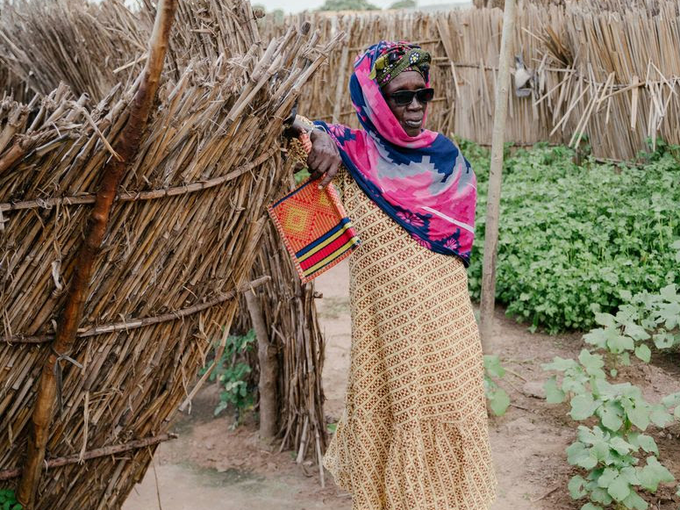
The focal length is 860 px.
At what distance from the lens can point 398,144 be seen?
110 inches

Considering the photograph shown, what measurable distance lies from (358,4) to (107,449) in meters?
40.6

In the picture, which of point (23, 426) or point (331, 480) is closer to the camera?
point (23, 426)

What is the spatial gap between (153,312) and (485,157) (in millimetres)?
6318

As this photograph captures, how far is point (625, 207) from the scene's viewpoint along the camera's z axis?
582 cm

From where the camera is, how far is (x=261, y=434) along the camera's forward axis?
4.20 m

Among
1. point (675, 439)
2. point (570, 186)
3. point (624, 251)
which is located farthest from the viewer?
point (570, 186)

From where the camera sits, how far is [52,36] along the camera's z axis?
5816 millimetres

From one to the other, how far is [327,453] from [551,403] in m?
1.30

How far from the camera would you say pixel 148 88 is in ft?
6.85

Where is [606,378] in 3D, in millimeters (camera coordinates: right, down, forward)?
(1420, 659, 4508)

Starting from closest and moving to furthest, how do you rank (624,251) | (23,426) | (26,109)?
1. (26,109)
2. (23,426)
3. (624,251)

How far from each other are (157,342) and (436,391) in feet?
3.02

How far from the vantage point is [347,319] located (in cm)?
606

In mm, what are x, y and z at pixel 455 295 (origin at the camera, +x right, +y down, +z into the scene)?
(391, 136, 2875)

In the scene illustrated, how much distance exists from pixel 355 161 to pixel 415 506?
118cm

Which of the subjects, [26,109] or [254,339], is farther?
[254,339]

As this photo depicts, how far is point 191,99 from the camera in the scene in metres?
2.32

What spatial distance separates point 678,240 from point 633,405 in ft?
7.69

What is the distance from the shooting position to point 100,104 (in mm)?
2183

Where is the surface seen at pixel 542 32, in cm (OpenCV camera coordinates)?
(177, -194, 732)

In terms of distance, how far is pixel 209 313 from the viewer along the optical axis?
2769 mm
